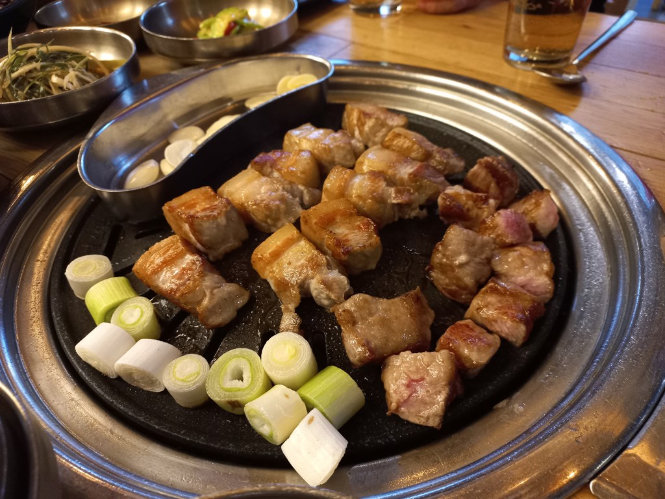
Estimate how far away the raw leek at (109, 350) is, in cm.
23.9
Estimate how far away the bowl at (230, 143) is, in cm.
39.5
